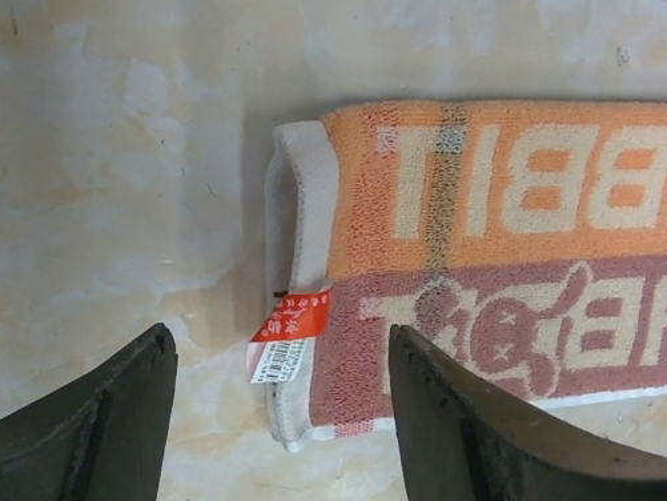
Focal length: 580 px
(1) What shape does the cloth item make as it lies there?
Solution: It is folded into a long rectangle that runs off the right side of the photo.
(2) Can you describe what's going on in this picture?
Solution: A folded, towel-like cloth in orange and dusty red, with pale lettering and a white border, lies on a cream, marbled surface. A red and white label with a barcode sticks out from its left edge. Two dark gripper fingers reach in from the bottom of the view, one of them overlapping the cloth.
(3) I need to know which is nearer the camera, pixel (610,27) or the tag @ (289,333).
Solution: The tag @ (289,333).
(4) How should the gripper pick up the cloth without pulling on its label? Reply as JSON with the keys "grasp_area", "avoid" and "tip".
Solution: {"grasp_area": "the folded fabric, away from the label", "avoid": "the red and white label at the left edge", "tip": "pinch all the folded layers together so the cloth does not come unfolded"}
